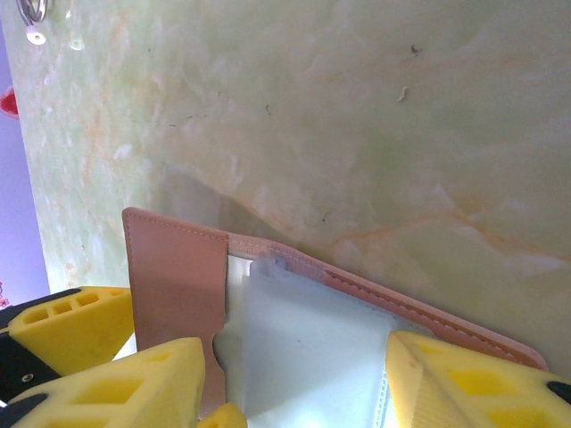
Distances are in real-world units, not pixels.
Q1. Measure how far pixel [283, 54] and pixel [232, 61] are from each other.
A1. Somewhere around 2.6 centimeters.

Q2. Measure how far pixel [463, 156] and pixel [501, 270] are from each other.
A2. Somewhere around 2.7 centimeters.

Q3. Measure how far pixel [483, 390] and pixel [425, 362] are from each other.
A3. Somewhere around 1.3 centimeters.

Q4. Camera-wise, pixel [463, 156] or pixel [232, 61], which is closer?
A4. It looks like pixel [463, 156] is nearer.

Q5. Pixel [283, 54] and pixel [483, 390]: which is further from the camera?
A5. It's pixel [283, 54].

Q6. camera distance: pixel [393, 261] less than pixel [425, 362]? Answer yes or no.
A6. No

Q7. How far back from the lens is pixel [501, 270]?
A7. Estimated at 7.8 centimeters.

